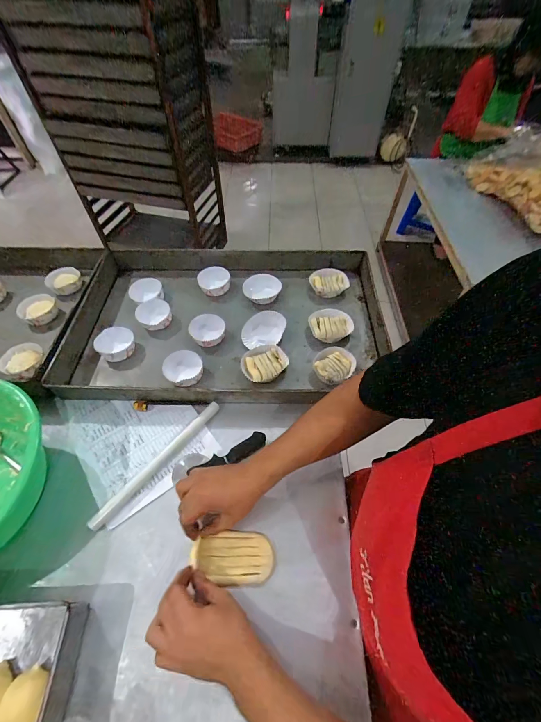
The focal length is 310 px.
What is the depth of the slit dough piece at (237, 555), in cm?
45.2
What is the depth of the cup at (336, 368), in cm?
63.7
